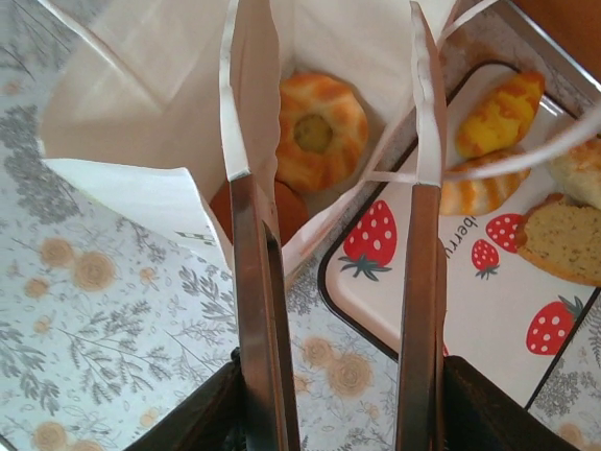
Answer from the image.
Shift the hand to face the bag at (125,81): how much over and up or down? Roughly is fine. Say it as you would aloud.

four inches left, then two inches up

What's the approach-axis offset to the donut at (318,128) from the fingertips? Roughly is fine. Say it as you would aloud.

twelve inches

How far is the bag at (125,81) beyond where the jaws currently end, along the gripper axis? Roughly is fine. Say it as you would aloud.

five inches

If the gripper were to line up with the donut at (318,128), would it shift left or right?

left

